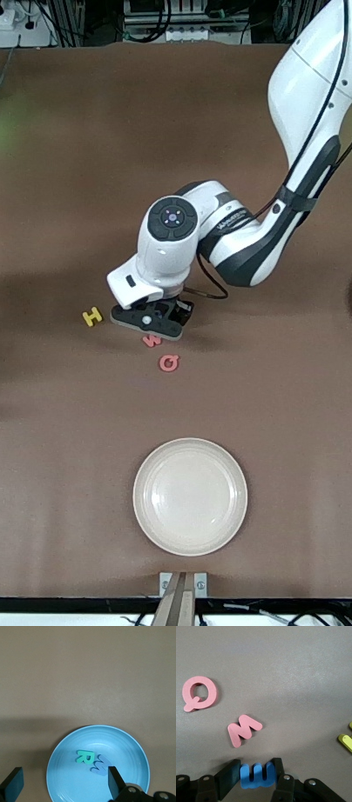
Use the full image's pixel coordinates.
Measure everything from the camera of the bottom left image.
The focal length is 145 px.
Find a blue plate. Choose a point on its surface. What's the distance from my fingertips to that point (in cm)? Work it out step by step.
Where the fingertips would meet: at (65, 768), depth ≈ 16.4 cm
Blue plate: at (67, 790), depth ≈ 28.8 cm
Forward = object depth − fingertip depth = 28.8 − 16.4 = 12.4 cm
Right of the fingertips ≈ -0.5 cm
Down from the fingertips ≈ 8.9 cm
Distance = √(forward² + right² + down²) = √(12.4² + (-0.5)² + 8.9²) = 15.3 cm
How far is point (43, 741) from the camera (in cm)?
29.3
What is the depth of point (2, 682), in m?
0.290
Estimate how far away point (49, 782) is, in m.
0.271
